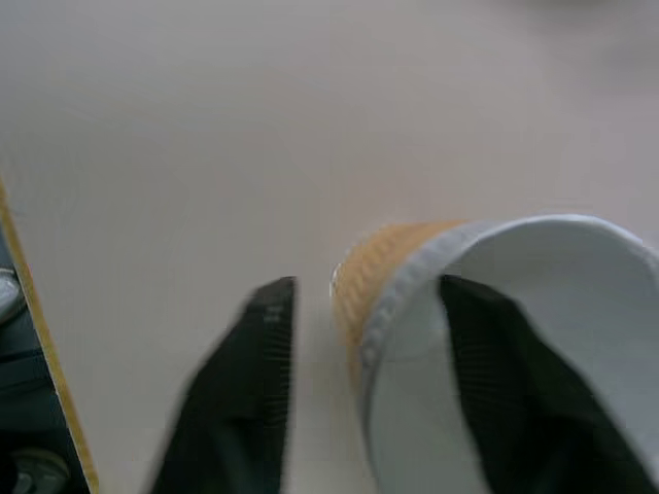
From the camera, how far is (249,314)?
3.13 inches

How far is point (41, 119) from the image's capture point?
0.446ft

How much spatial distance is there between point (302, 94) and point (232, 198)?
0.153 ft

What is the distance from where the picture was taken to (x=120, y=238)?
148 millimetres

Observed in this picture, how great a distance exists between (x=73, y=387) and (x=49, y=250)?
0.173 feet

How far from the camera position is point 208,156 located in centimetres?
14.9

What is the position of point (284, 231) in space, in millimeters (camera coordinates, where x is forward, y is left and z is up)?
(157, 15, 7)

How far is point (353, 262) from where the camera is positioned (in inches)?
6.30

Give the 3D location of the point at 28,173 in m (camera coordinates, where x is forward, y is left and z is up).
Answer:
(0.138, 0.101, 0.026)

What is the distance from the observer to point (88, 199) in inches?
5.65

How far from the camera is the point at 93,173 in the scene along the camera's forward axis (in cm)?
14.2

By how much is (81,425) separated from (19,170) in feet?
0.321

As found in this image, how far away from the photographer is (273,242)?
0.513 ft

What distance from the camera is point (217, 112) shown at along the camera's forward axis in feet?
0.482

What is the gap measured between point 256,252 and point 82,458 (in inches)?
4.21

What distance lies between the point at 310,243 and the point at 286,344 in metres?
0.078

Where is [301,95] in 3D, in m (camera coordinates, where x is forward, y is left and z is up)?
(0.151, 0.008, 0.057)

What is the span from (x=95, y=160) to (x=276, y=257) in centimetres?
7.3
